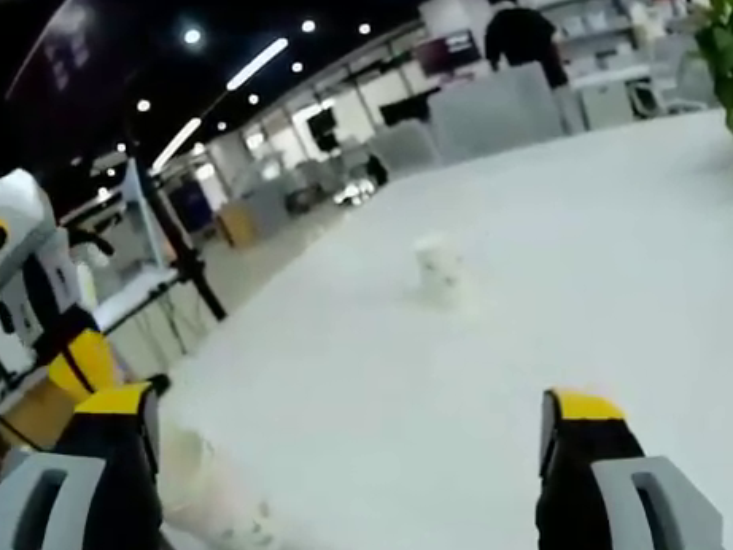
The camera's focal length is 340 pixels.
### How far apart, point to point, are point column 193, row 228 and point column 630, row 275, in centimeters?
581 centimeters

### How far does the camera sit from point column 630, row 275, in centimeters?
29 centimeters

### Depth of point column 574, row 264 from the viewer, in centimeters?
37 centimeters

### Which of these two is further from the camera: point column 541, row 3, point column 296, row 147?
point column 296, row 147

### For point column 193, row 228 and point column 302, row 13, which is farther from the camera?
point column 193, row 228

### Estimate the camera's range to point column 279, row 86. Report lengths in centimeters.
480 centimeters

